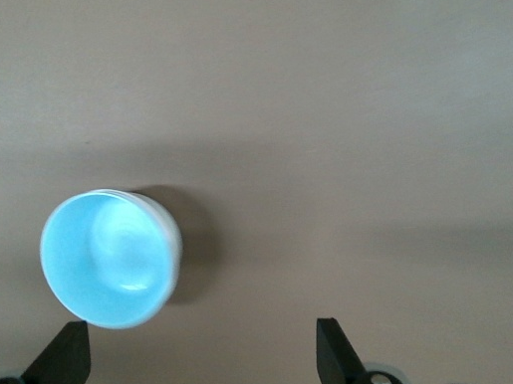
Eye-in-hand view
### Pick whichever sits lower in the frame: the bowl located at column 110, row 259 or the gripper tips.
The gripper tips

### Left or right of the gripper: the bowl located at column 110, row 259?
Left

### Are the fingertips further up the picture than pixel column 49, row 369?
Yes

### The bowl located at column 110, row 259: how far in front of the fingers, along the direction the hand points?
0.202 m

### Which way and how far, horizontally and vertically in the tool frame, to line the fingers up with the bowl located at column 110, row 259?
Left: 0.100 m / down: 0.034 m

